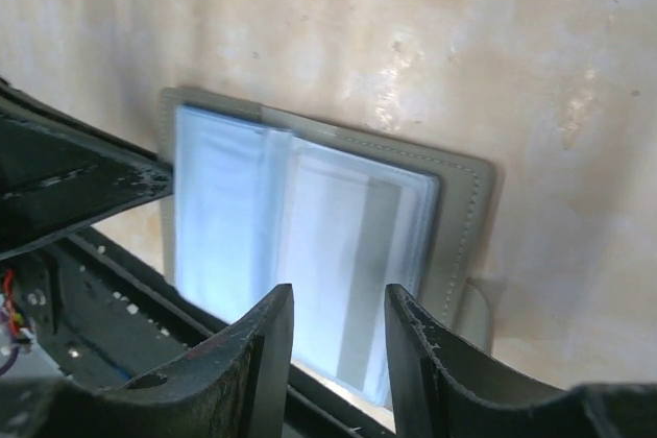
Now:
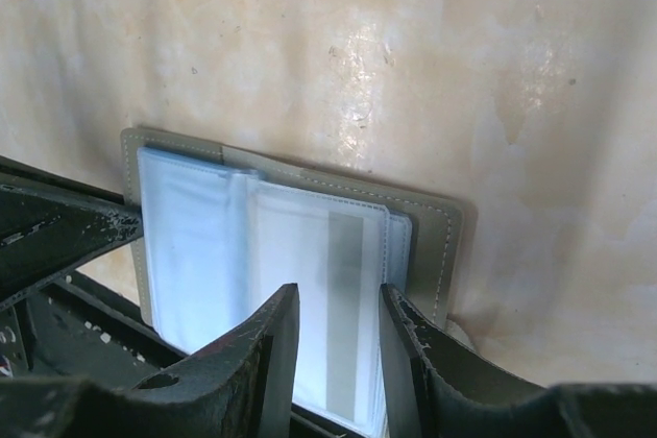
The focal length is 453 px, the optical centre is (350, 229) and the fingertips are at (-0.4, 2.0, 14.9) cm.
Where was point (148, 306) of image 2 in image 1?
[172, 267]
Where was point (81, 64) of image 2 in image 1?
[145, 41]
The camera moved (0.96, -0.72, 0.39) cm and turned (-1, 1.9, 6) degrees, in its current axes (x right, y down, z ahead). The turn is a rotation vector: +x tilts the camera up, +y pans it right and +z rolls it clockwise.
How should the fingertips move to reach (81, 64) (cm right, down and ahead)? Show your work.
Same point in image 1: (145, 41)
Lens distortion: small
Without the rotation = (145, 41) rotated by (1, -1.9, -6) degrees = (106, 52)
Shift in x = 106 − 81 = 25 px
Pixels from centre = 106 − 350 = -244 px
Depth = (focal length × move right − pixels from centre × move ahead) / shift = (453 × 0.96 − (-244) × 0.39) / 25 = (434.88 − (-95.16)) / 25 = 530.04 / 25 = 21.2 cm
Right of the camera ≈ -12.8 cm
Down from the camera ≈ -7.8 cm
Offset = (right, down, depth) − fingertips = (-12.8, -7.8, 21.2) − (-0.4, 2.0, 14.9) = (-12.4, -9.8, 6.3) cm
Between the fingers? no
